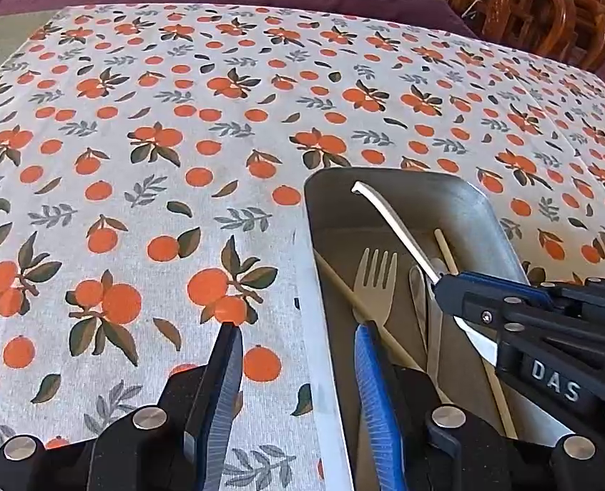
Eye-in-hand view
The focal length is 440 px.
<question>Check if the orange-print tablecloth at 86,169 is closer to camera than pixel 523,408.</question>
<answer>nope</answer>
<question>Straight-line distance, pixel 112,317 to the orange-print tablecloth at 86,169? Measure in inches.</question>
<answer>5.6 inches</answer>
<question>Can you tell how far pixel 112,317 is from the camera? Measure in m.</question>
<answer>0.235 metres</answer>
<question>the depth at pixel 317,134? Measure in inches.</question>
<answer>15.1 inches</answer>
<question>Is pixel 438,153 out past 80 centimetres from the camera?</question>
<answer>nope</answer>
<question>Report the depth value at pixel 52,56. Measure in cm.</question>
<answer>43.6 centimetres</answer>
